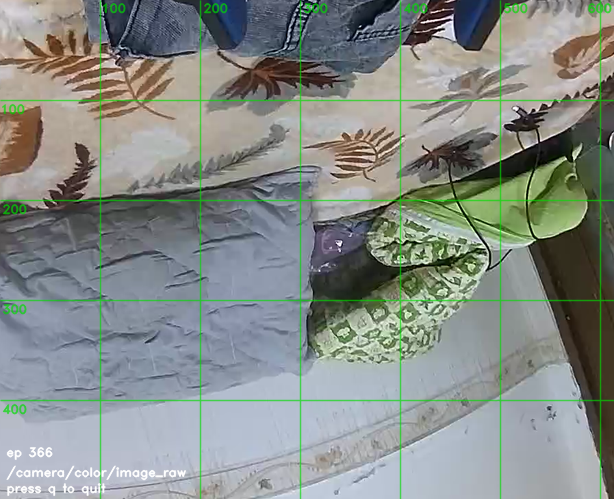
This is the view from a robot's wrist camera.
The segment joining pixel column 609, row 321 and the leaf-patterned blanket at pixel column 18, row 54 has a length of 141.0 centimeters.
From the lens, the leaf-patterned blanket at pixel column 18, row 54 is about 24.8 centimeters away.
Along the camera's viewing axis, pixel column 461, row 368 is 114.5 centimeters out.
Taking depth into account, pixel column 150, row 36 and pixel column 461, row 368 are 117.1 centimeters apart.
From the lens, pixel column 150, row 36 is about 22.4 centimeters away.
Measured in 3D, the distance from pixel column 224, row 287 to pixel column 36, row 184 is 28.9 centimeters.
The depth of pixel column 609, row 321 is 101.8 centimeters.
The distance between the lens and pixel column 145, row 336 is 57.9 centimeters.
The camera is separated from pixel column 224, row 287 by 58.7 centimeters.
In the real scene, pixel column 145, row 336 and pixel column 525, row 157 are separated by 68.4 centimeters, point to point.
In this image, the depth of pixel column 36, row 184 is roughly 44.6 centimeters.
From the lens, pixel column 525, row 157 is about 65.4 centimeters away.
